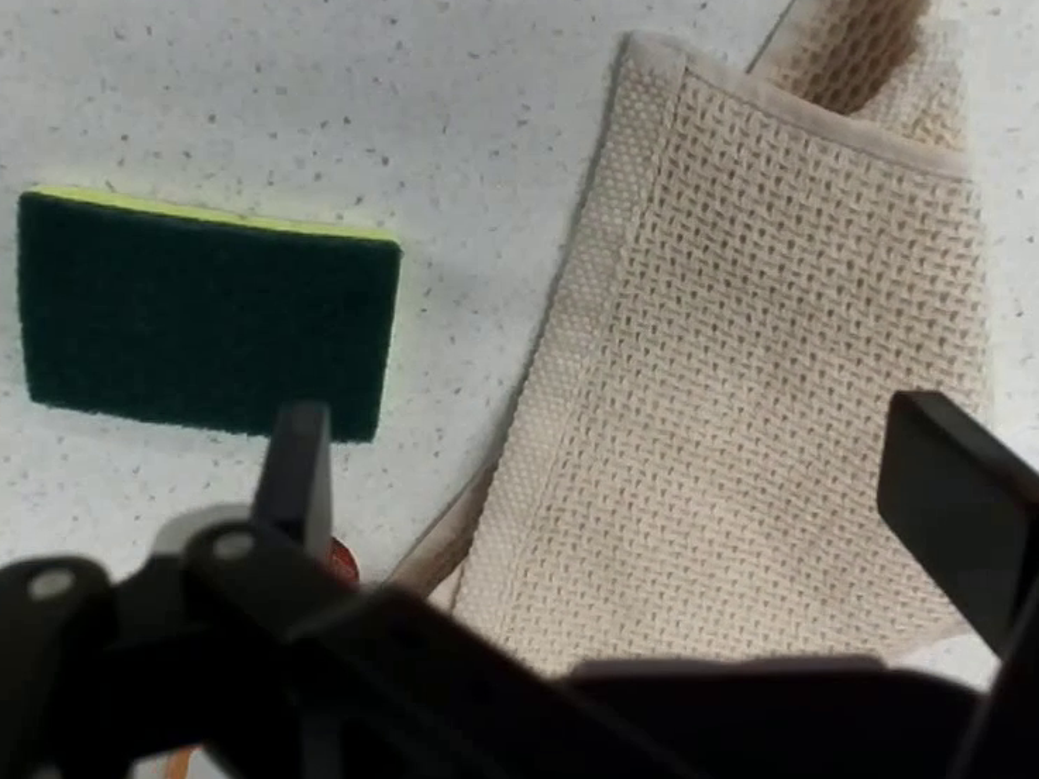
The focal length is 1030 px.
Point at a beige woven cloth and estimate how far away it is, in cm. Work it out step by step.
Position in the image: (771, 272)
Edge pixels: (584, 203), (984, 375)
Size in the image = sqrt((984 - 584)^2 + (375 - 203)^2) = 435 px
Real size ≈ 12.1 cm
Distance from the camera = focal length * real size / size in the image = 1030 * 12.1 / 435 = 28.7 cm
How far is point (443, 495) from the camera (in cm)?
35.4
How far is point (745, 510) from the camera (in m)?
0.344
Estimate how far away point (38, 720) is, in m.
0.088
